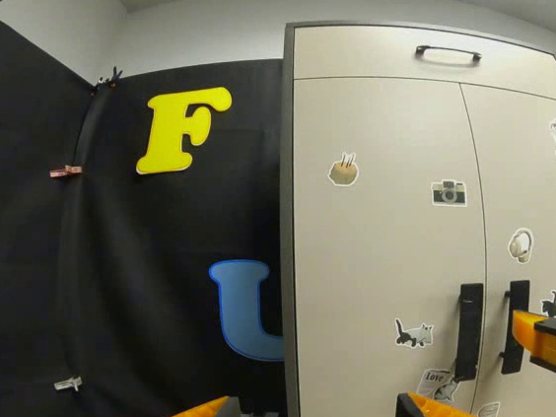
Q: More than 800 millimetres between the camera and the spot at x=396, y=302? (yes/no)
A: no
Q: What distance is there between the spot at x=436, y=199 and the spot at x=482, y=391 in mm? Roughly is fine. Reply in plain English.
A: Going straight from the spot at x=436, y=199 to the spot at x=482, y=391 covers 322 millimetres.
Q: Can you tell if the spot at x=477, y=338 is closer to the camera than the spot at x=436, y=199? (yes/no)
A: yes
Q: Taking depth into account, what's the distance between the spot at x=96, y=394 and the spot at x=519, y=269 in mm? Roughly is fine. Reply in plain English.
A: The vector from the spot at x=96, y=394 to the spot at x=519, y=269 has a length of 1136 millimetres.
